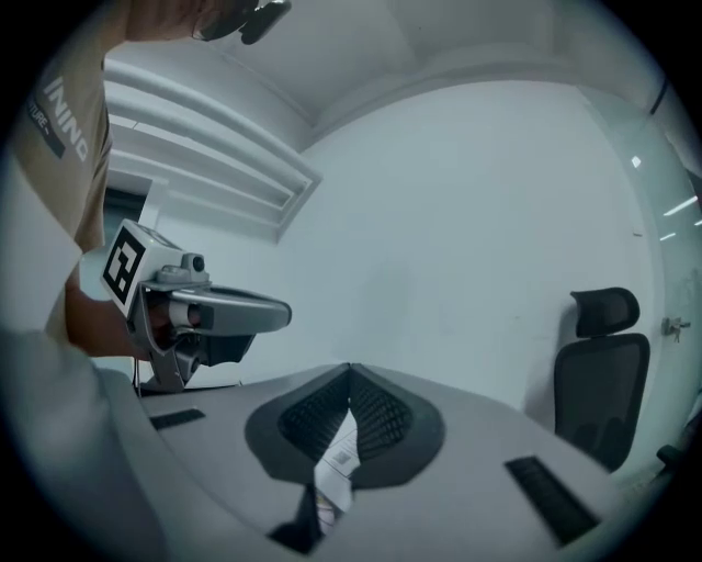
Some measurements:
How far off is the surface at 241,215 from the surface at 374,256 (mm)? Return JSON. -> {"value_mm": 1078}
I'd like the distance from the camera to the surface at 210,213. (Unit: mm) Return JSON. -> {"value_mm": 907}
Compute the depth of the surface at 241,215 in camera coordinates. (Unit: mm) Return JSON. -> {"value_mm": 1097}
For my depth test, please say which of the surface at 205,225 and the surface at 493,267 is the farther object. Return JSON. -> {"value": "surface at 205,225"}
I need to know which of the surface at 433,155 and the surface at 494,237 is farther from the camera. Return JSON. -> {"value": "surface at 433,155"}
depth of the surface at 374,256
(Unit: mm) Return JSON. -> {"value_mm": 825}
